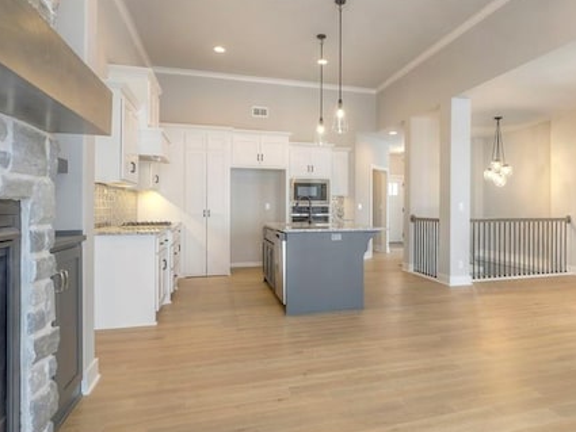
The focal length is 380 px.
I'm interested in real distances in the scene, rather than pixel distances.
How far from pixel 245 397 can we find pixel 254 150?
5.20 meters

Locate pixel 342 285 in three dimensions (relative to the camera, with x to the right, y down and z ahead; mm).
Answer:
(656, 807, 4429)

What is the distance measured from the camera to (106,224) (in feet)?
16.6

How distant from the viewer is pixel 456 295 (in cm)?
492

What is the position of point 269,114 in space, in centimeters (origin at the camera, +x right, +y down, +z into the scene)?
(-33, -206, 787)

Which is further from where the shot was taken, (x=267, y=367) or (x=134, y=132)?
(x=134, y=132)

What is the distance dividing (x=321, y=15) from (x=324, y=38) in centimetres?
69

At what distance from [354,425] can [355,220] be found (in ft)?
20.9

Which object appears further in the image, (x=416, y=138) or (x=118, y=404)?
(x=416, y=138)

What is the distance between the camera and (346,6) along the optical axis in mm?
4757

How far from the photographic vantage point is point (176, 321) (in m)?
4.23

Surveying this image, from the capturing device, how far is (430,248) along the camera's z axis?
6569mm

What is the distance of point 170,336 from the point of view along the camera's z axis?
12.3ft

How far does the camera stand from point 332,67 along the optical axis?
22.8 feet

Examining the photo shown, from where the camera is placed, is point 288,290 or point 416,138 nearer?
point 288,290

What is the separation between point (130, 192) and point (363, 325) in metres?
4.20

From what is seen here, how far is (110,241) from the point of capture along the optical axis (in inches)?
161

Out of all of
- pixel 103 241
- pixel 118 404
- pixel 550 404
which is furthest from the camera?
pixel 103 241

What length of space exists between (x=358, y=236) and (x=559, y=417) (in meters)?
2.71

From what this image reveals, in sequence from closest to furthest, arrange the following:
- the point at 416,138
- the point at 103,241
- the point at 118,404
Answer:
the point at 118,404 → the point at 103,241 → the point at 416,138

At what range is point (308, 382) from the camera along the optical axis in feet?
8.63

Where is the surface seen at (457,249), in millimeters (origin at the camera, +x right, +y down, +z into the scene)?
(2632, 524, 5596)

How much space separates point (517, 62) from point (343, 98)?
428cm
